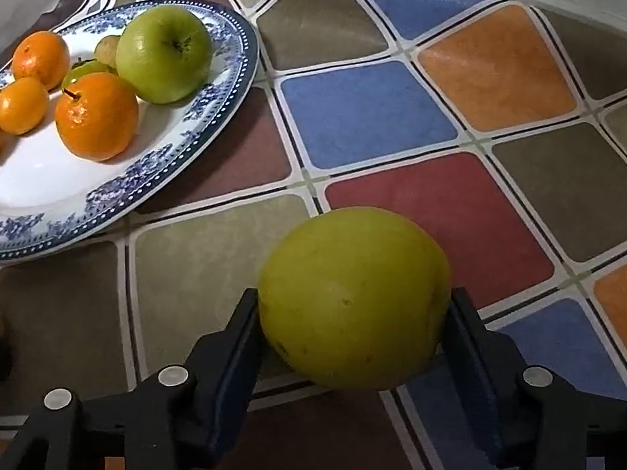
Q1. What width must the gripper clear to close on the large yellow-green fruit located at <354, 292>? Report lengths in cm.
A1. 4.6

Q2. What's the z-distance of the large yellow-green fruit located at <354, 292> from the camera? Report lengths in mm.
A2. 85

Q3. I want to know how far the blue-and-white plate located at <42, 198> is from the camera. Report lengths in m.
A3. 0.151

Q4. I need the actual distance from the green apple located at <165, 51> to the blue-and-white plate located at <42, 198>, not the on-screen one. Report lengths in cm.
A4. 9.0

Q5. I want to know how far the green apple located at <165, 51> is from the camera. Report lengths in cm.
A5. 16.6

